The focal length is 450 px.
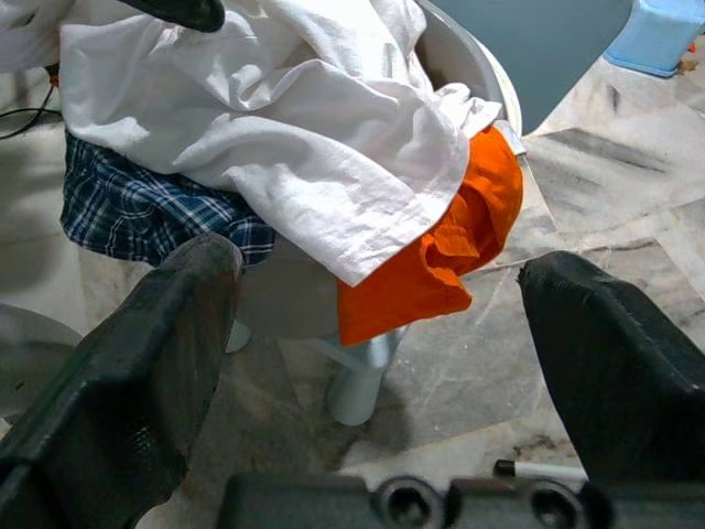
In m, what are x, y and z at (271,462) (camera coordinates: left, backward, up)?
(0.128, -0.728, -0.330)

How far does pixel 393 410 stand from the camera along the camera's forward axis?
792 millimetres

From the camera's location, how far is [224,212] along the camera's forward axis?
0.856ft

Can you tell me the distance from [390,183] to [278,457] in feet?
2.017

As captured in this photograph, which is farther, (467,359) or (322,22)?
(467,359)

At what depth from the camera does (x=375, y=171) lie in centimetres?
26.0

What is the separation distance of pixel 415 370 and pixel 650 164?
911 millimetres

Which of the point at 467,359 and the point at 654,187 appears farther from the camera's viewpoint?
the point at 654,187

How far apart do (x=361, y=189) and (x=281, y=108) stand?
0.067 m

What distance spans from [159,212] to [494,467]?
730 millimetres

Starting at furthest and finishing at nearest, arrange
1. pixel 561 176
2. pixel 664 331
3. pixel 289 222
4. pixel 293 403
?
pixel 561 176
pixel 293 403
pixel 289 222
pixel 664 331

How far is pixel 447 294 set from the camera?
303 mm

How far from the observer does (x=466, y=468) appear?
763 millimetres

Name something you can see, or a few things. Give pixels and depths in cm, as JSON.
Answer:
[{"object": "orange cloth", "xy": [440, 259], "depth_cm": 28.5}]

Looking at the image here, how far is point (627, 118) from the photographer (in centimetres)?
128.3

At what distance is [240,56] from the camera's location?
26.5 centimetres

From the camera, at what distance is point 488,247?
33.0 centimetres

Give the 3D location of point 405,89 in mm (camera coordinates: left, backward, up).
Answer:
(-31, -251, 95)
